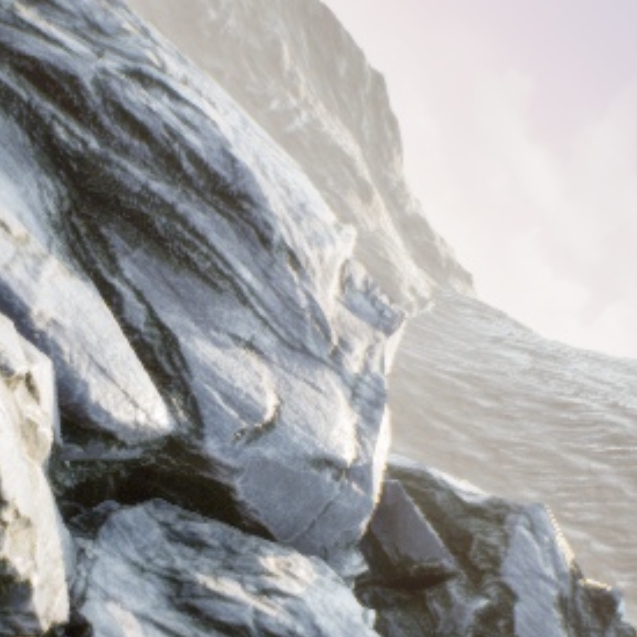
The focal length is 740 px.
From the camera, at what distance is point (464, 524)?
19783 mm

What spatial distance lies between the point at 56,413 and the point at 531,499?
7853cm

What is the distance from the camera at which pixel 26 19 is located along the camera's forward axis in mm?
15433

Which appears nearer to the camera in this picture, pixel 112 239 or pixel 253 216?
pixel 112 239

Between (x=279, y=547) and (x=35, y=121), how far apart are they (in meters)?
9.17

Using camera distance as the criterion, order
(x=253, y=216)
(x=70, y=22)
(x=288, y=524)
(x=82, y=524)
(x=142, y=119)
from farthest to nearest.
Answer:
(x=70, y=22) > (x=253, y=216) > (x=142, y=119) > (x=288, y=524) > (x=82, y=524)

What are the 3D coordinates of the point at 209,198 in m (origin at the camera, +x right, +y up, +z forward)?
(-2.38, 2.43, 16.06)

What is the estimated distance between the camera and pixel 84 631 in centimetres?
884

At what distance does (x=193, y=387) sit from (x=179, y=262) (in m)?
3.45

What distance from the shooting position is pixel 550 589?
1773cm

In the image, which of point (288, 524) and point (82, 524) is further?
point (288, 524)

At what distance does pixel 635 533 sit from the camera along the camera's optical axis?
8043 cm

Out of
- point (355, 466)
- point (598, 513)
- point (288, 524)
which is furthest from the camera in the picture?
point (598, 513)

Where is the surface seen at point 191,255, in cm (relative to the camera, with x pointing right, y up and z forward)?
(-260, 117, 1495)

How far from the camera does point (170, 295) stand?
13830 millimetres

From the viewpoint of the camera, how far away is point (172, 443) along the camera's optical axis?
1157 centimetres

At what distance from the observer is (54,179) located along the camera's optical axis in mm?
13656

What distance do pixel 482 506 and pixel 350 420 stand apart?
22.0 feet

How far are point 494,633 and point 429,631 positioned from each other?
1.38 meters

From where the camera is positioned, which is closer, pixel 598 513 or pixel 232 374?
pixel 232 374

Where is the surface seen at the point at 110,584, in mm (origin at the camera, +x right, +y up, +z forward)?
(-2983, -3822, 9871)

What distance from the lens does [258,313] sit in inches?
602

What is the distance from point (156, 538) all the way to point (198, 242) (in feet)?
20.2
